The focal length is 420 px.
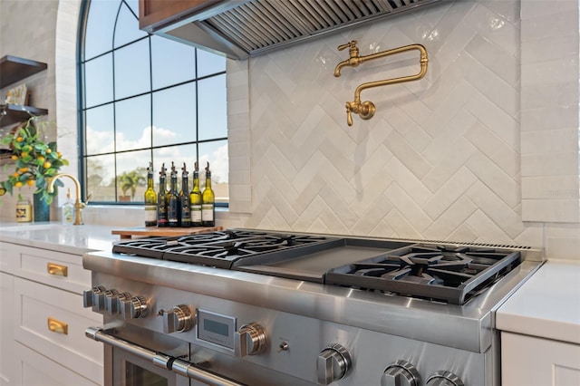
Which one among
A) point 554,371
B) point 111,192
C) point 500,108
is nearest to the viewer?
point 554,371

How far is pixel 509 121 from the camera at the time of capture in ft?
4.00

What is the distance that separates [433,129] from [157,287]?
97 centimetres

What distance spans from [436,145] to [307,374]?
0.86 meters

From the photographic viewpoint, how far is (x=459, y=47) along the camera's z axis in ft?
4.28

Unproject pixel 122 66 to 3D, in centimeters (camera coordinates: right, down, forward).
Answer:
(-113, -85, 284)

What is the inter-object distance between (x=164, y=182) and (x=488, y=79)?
4.75 feet

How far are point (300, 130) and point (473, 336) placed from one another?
1182 mm

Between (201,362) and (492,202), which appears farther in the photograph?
(492,202)

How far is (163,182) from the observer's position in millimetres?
2016

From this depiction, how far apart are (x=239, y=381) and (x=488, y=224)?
838 millimetres

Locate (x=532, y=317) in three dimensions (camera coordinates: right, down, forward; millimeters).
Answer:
(369, 190, 641)

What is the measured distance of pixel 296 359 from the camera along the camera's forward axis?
0.84 meters

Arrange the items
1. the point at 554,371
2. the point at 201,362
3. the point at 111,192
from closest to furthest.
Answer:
the point at 554,371
the point at 201,362
the point at 111,192

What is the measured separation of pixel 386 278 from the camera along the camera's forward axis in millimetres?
783

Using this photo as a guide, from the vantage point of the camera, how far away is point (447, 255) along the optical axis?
1062 millimetres

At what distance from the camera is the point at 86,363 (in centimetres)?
161

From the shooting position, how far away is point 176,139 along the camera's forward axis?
97.7 inches

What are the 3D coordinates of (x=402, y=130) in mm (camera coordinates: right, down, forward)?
(382, -210, 1423)

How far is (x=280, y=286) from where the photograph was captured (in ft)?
2.81

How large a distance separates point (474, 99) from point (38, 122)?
311cm

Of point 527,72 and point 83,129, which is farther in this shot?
point 83,129

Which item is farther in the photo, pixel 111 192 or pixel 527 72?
pixel 111 192
